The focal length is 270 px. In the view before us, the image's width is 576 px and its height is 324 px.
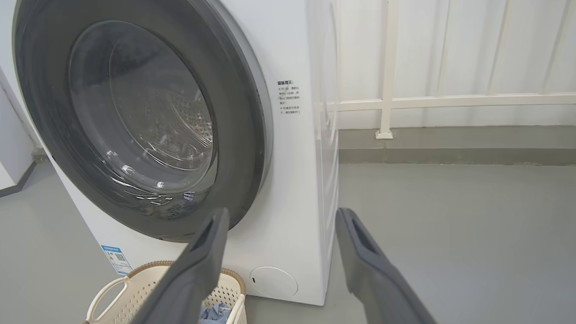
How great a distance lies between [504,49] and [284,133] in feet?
3.059

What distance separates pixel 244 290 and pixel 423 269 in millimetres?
421

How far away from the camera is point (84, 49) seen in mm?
409

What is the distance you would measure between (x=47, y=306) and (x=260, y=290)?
56.7 cm

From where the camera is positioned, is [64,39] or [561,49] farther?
[561,49]

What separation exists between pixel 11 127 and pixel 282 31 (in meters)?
1.714

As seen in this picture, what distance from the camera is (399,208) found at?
32.80 inches

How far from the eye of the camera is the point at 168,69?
42.0cm

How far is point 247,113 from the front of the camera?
1.079ft

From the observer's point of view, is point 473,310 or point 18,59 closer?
point 18,59

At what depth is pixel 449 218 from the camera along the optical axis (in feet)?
2.543

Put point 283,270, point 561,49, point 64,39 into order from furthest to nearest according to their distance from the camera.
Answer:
point 561,49 → point 283,270 → point 64,39

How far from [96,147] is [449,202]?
0.922m

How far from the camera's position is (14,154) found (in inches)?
50.32

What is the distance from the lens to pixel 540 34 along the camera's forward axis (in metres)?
0.882

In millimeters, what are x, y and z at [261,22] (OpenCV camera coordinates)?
(-32, -166, 328)

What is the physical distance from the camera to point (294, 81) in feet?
1.140

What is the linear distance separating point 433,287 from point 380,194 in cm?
35.1

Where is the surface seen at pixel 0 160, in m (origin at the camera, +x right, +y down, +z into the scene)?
(-1.359, -0.007, 1.173)

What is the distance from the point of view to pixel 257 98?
32.9cm

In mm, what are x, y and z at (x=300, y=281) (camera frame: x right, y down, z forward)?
(23, 231, 523)

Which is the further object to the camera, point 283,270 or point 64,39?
point 283,270

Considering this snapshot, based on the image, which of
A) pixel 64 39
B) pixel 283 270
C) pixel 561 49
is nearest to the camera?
pixel 64 39
